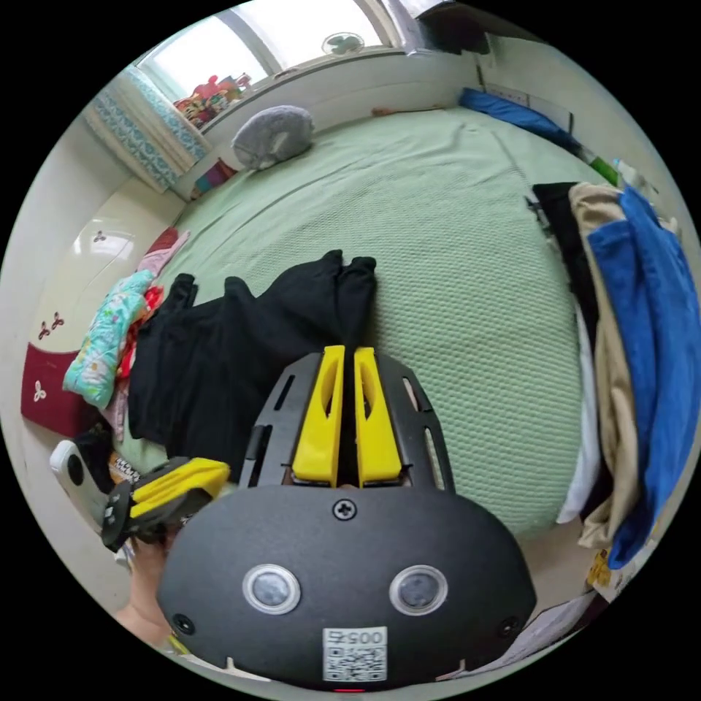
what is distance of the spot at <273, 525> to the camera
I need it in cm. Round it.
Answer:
4
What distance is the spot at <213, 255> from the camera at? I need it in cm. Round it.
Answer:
48
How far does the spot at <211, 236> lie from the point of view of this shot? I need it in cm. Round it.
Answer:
56
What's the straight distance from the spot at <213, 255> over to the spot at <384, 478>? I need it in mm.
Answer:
679
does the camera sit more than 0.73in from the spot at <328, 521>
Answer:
yes
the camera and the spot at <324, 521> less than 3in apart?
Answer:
yes
